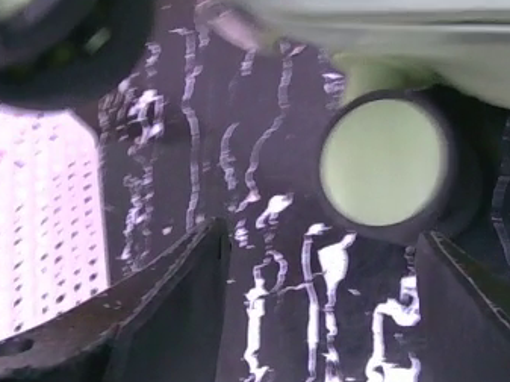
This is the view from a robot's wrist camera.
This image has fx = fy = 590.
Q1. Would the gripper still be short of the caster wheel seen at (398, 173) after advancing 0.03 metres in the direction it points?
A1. yes

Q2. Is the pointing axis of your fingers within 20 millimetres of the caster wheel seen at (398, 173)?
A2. no

